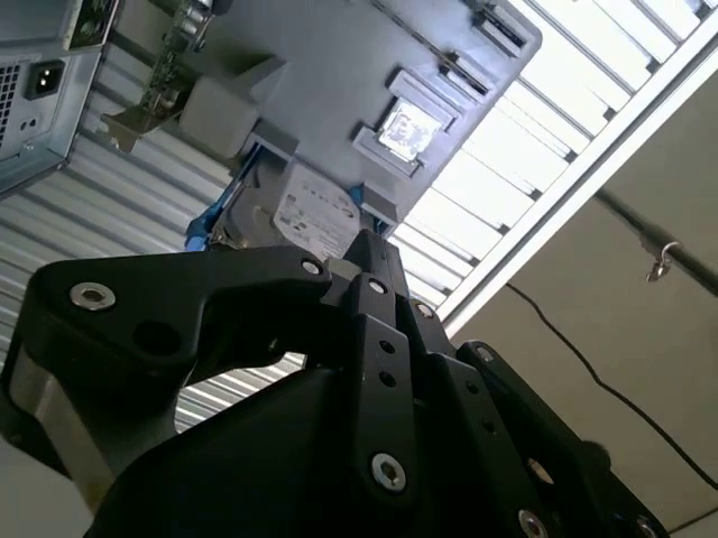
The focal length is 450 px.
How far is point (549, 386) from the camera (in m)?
1.630
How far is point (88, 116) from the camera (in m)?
0.339
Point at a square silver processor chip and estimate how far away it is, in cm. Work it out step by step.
Pixel: (410, 129)
Endpoints: (393, 152), (421, 110)
Span in the image = sqrt((421 - 393)^2 + (152 - 110)^2) = 50 px
True span ≈ 3.7 cm
Distance = focal length * true span / span in the image = 450 * 3.7 / 50 = 33.3 cm
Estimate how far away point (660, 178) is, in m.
1.166
